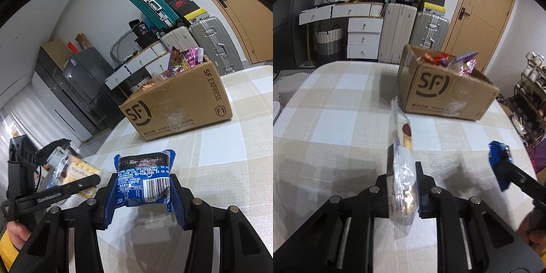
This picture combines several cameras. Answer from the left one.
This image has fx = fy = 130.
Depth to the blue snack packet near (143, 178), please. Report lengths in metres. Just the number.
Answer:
0.09
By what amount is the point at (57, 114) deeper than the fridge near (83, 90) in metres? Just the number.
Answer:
1.04
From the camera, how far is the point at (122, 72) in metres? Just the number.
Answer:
1.66
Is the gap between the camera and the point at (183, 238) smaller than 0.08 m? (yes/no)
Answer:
No
